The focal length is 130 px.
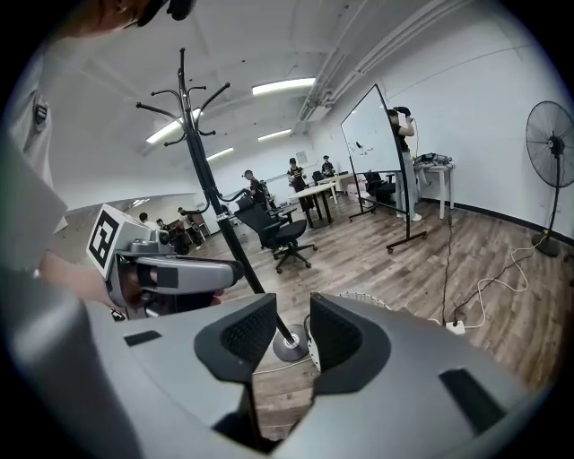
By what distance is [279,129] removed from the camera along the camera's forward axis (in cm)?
450.4

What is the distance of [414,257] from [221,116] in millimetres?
4879

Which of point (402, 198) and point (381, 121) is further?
point (402, 198)

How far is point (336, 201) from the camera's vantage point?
3.974 meters

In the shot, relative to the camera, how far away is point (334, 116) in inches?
131.02

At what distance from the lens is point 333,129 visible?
3.712 metres

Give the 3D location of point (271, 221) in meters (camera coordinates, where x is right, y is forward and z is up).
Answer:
(-0.298, 1.944, 0.094)

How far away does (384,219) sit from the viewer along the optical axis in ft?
6.605

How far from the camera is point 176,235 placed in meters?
1.991

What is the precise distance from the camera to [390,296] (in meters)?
0.867

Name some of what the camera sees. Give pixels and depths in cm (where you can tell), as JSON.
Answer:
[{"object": "whiteboard", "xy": [375, 135], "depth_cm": 120.3}, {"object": "black coat rack", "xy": [207, 184], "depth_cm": 46.8}, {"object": "floor fan", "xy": [551, 135]}]

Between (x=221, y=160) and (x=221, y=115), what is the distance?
7.043 feet

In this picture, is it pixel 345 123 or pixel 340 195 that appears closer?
pixel 345 123

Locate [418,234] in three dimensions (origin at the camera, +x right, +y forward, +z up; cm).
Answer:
(143.0, 121.4, -6.8)

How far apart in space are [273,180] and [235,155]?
1849 millimetres

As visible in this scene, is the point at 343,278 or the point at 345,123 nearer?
the point at 343,278

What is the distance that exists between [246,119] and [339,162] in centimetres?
330.3

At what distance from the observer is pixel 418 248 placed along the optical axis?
1.140 m
